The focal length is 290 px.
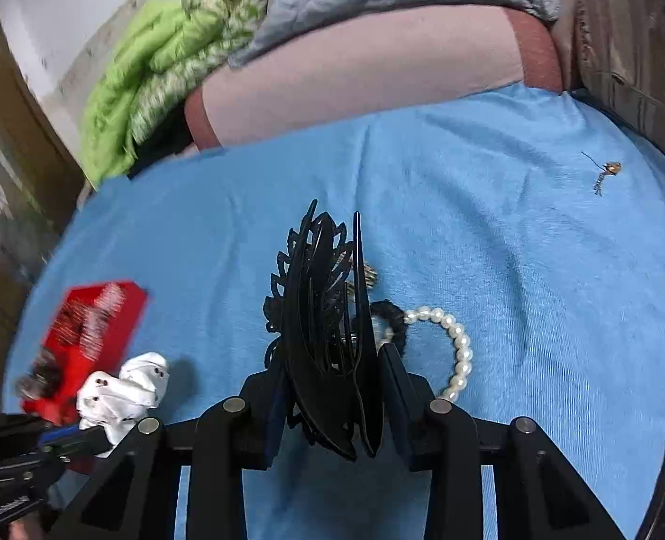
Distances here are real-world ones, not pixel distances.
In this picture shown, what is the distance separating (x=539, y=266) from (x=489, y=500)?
0.550 ft

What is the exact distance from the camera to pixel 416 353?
181mm

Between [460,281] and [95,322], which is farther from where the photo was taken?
[95,322]

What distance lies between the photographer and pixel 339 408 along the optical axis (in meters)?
0.10

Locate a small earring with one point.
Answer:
(607,173)

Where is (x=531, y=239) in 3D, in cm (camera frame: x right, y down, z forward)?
(16.2, -2.5, 19.8)

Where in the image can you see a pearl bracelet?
(461, 349)

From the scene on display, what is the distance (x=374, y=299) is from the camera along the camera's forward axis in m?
0.22

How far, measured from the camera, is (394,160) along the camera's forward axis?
0.32m

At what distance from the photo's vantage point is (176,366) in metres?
0.24

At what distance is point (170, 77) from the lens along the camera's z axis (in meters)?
0.47

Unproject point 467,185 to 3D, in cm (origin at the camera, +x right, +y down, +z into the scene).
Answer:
(13.2, -8.3, 25.7)

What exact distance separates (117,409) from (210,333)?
124 mm

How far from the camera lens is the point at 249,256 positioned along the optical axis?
297 millimetres

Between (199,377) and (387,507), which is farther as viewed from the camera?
(199,377)

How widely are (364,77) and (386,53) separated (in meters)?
0.06

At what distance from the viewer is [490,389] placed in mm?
148

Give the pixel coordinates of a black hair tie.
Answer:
[393, 320]

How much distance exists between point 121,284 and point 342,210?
0.28 metres

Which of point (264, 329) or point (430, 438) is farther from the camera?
point (264, 329)
